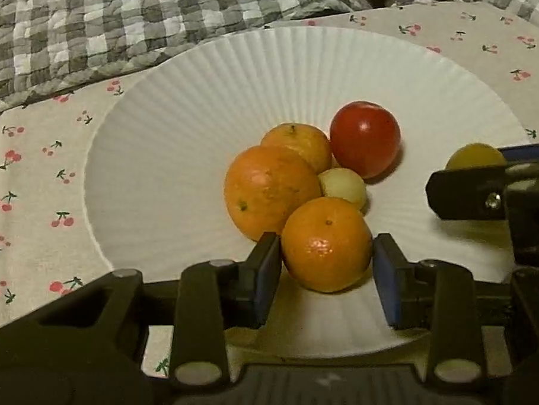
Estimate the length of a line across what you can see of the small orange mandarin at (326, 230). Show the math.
Actual size ≈ 3.4 cm
Opposite edges: (326, 196), (326, 293)
Size in the image = 293 - 196 = 97 px
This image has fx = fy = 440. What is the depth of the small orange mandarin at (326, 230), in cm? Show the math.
Depth = focal length · actual size / size in the image = 440 · 3.4 / 97 = 15.4 cm
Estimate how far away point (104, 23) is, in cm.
29.7
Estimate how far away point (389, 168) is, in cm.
23.3
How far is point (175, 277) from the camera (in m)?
0.153
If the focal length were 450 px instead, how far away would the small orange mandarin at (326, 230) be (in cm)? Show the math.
Depth = focal length · actual size / size in the image = 450 · 3.4 / 97 = 15.8 cm
